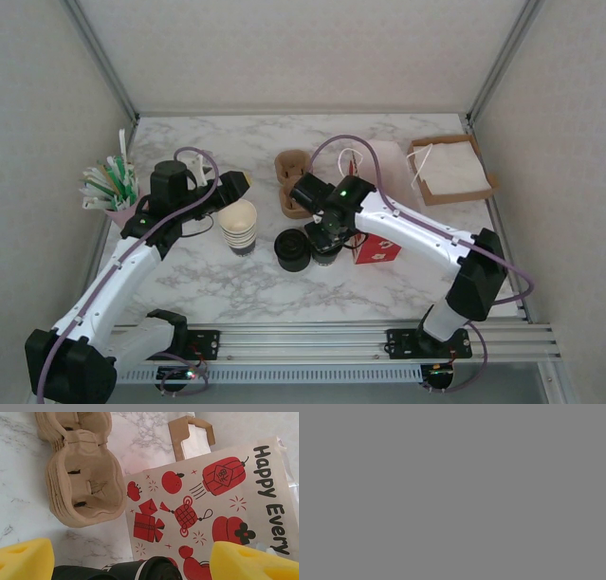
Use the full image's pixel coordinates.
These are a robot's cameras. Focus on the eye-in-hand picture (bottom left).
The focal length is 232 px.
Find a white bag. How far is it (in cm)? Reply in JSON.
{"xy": [208, 499], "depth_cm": 33.8}
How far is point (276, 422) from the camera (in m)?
0.725
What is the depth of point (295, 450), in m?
0.687
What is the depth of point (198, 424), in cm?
71.8
